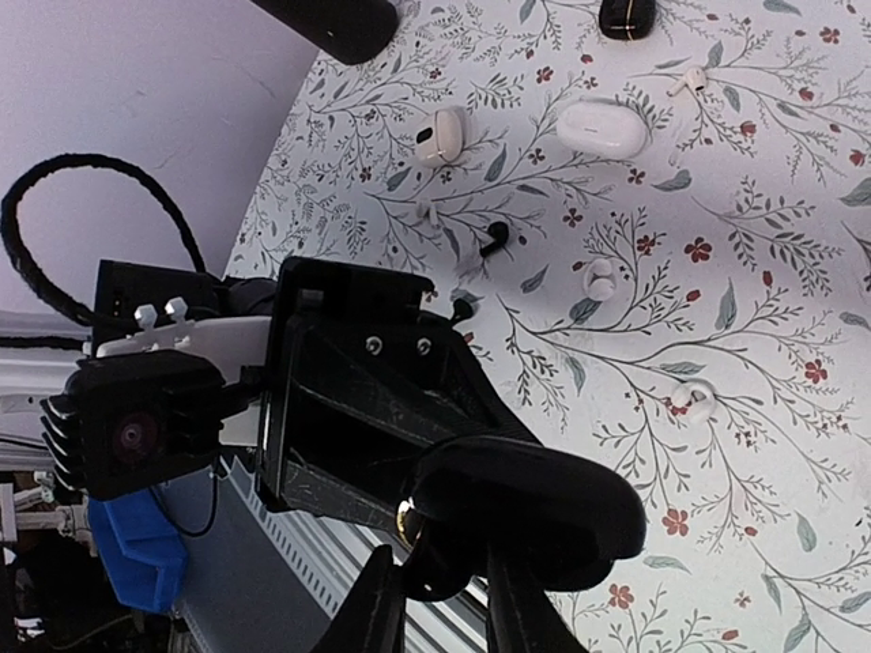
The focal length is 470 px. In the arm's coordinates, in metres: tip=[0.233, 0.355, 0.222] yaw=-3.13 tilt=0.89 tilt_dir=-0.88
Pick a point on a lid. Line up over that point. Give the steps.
Lid: pixel (545, 510)
Going straight down, the gripper lands at: (443, 561)
Offset right in the image: about 0.023 m
Offset up in the image: about 0.014 m
Image right, in the arm's axes = (cos(yaw), sin(yaw)) = (cos(-3.13), sin(-3.13)) = (-1.000, -0.012)
Image up, in the arm's axes = (-sin(yaw), cos(yaw)) = (0.012, -1.000)
Move = offset right * image right + offset up * image up = 0.023 * (-1.000, -0.012) + 0.014 * (0.012, -1.000) = (-0.023, -0.014) m
New position = tip + move = (0.233, 0.355) + (-0.023, -0.014) = (0.210, 0.341) m
Length of the move = sqrt((-0.023)^2 + (-0.014)^2) = 0.027 m
Lined up before the move (within 0.02 m)? 0.027 >= 0.02, so no
